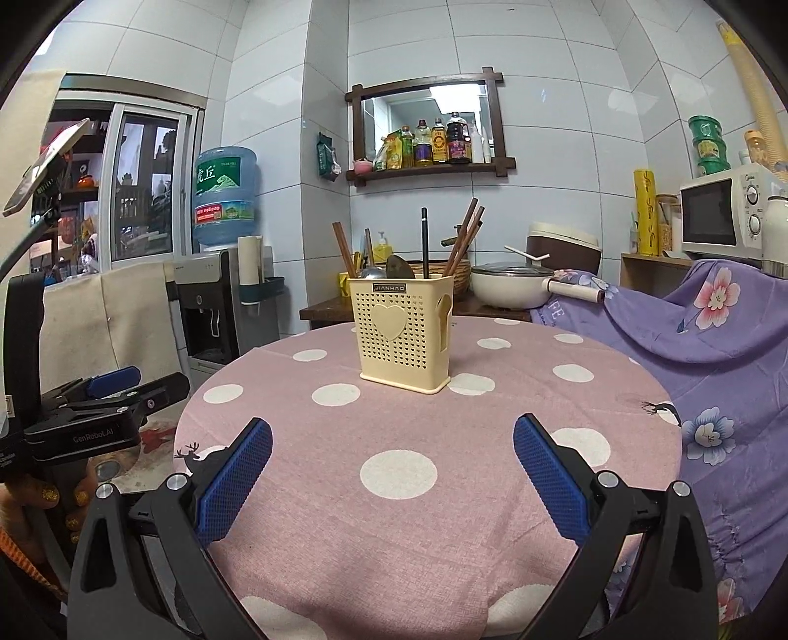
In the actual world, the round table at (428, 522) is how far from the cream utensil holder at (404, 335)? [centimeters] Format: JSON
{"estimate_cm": 25.2}
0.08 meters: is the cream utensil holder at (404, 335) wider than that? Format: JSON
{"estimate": true}
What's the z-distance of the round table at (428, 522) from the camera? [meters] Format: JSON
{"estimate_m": 0.196}
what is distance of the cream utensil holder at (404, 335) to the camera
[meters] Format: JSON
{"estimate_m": 0.405}
